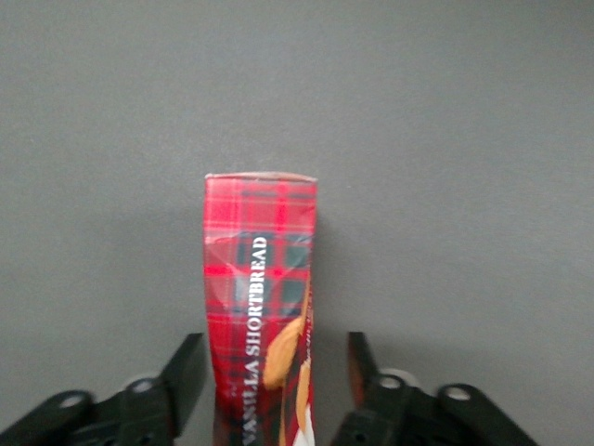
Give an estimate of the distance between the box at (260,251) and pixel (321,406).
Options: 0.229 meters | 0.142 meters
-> 0.142 meters
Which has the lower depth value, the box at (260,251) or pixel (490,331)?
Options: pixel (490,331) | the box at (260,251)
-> the box at (260,251)
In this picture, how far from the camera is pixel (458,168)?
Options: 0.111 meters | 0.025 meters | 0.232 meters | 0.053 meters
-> 0.232 meters
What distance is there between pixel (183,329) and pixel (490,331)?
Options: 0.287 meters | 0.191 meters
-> 0.191 meters
